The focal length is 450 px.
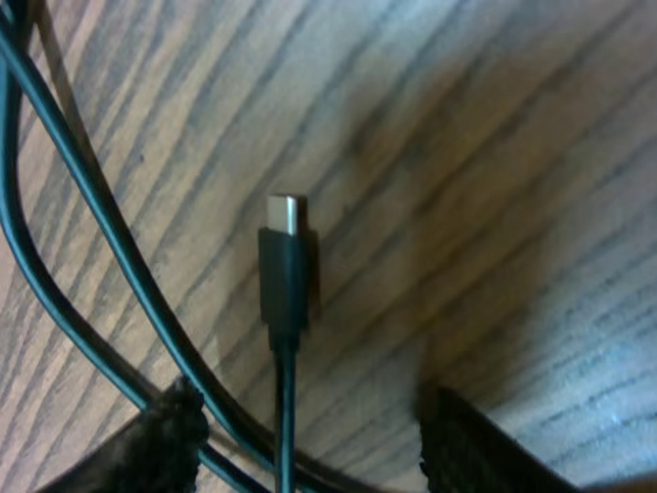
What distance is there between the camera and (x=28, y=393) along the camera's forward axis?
0.141 meters

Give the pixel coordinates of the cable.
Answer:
(99, 196)

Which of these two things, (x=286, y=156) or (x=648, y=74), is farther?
(x=286, y=156)

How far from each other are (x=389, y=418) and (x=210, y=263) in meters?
0.057

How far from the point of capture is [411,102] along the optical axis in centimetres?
8.4

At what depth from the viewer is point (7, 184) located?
11.2cm

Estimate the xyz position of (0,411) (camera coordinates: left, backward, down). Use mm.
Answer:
(112, -149, 56)

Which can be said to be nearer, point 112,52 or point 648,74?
point 648,74

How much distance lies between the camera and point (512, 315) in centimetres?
9.1

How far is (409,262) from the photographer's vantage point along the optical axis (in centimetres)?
9.4

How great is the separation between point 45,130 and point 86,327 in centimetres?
5.4

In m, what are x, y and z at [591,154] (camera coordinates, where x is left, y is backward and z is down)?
(-0.047, -0.079, -0.016)

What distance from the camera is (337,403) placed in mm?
110

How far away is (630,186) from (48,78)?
0.413 feet

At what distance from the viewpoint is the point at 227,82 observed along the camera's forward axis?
0.303ft

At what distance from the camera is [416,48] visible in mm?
81

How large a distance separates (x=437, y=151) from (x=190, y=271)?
6.5 centimetres
